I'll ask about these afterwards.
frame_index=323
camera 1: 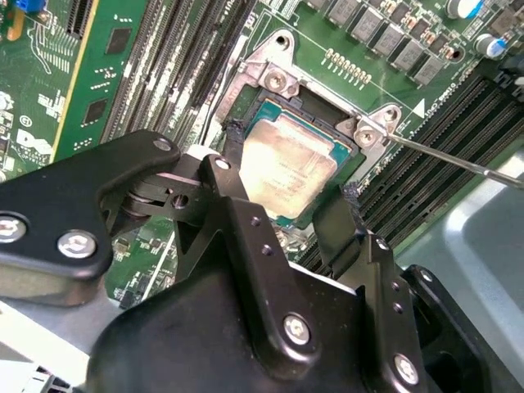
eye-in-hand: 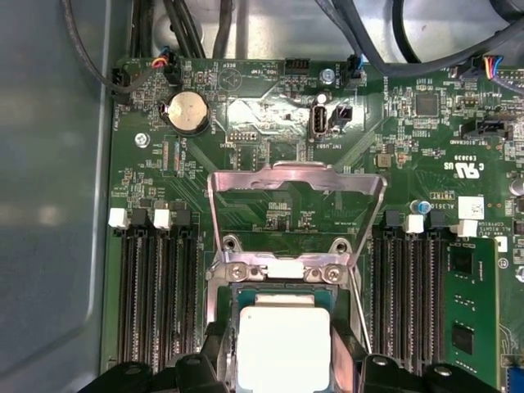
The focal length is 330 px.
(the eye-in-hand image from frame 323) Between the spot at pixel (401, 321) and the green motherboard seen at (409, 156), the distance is 8 cm.
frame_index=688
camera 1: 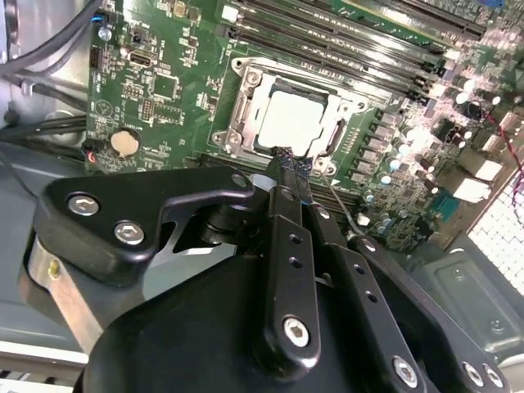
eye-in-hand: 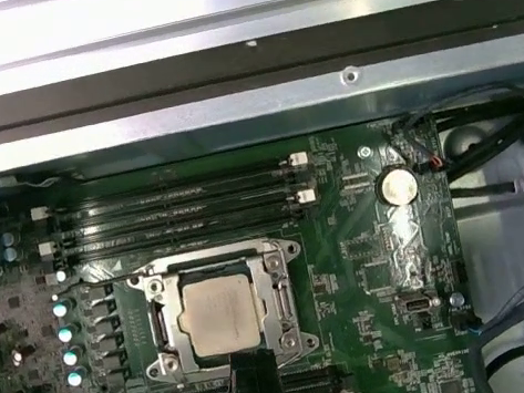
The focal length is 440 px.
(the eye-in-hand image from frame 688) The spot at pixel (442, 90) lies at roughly 21 cm from the camera.
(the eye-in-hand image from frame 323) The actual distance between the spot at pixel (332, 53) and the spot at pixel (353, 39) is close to 6 cm.
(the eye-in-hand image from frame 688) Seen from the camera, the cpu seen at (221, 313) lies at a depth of 25 cm.
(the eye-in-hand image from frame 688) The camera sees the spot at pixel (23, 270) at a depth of 25 cm.
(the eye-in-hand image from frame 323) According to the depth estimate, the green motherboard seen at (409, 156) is 17 cm from the camera.
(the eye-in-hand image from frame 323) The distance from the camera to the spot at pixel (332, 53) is 18 cm.
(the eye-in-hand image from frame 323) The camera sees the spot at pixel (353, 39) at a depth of 13 cm.
